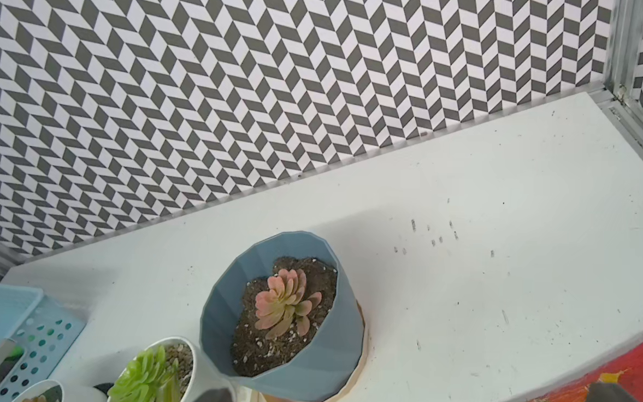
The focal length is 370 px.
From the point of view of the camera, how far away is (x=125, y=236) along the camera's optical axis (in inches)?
28.81

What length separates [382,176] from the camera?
57.2 cm

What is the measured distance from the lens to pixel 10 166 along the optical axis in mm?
697

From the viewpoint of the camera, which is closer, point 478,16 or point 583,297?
point 583,297

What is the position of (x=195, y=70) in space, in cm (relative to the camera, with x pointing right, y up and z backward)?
(-17.6, 17.9, -56.6)

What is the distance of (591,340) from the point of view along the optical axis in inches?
12.41

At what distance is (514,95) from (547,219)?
249 millimetres

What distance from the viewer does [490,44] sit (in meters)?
0.52

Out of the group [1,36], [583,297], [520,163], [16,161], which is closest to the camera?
[583,297]

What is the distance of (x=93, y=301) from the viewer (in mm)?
647

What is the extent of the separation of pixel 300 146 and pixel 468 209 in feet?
1.00

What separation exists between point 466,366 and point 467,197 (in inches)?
8.24

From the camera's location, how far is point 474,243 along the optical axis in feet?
1.41

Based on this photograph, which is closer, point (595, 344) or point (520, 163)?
point (595, 344)

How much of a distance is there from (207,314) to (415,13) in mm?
436

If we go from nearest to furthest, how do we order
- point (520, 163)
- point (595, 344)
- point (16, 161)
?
point (595, 344) → point (520, 163) → point (16, 161)

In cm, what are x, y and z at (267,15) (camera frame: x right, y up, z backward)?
(-6.8, 23.6, -50.9)

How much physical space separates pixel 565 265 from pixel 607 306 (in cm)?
5.5

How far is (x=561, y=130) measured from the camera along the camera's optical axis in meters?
0.48

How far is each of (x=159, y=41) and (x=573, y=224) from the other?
585 millimetres

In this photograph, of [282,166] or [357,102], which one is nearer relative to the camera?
[357,102]

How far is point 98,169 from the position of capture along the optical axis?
0.69 m

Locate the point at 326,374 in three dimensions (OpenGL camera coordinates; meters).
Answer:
(0.008, -0.148, -0.344)
